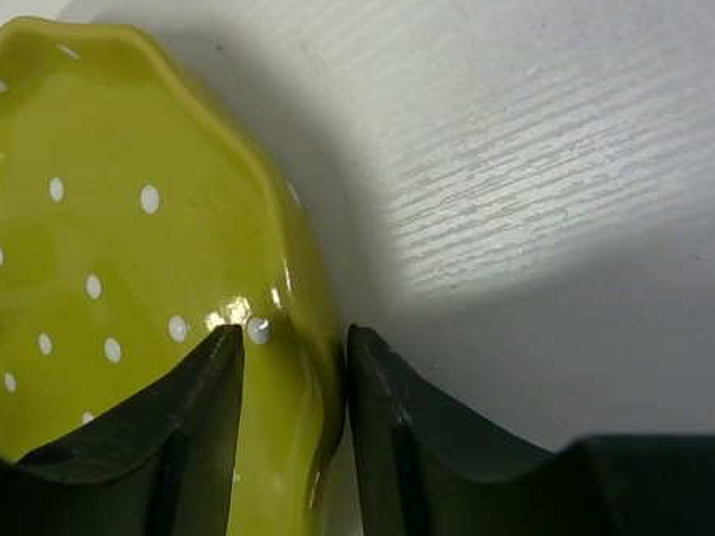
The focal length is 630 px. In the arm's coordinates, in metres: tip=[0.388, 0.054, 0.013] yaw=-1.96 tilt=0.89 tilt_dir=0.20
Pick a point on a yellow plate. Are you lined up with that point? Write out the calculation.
Yellow plate: at (95, 221)
Where the gripper would land if lowered vertically: (304, 335)
Error right in the picture ≈ -0.074 m
Error up in the picture ≈ 0.024 m
Picture right, in the arm's axes = (cos(yaw), sin(yaw)) = (cos(-1.96), sin(-1.96)) = (-0.379, -0.925)
Picture up, in the arm's axes = (-sin(yaw), cos(yaw)) = (0.925, -0.379)
Move = error right × picture right + error up × picture up = -0.074 × (-0.379, -0.925) + 0.024 × (0.925, -0.379) = (0.050, 0.059) m
Target = tip + move = (0.388, 0.054) + (0.050, 0.059) = (0.438, 0.113) m
Length of the move = √(0.050² + 0.059²) = 0.077 m
Lined up (within 0.02 m)? 0.077 ≥ 0.02, so no
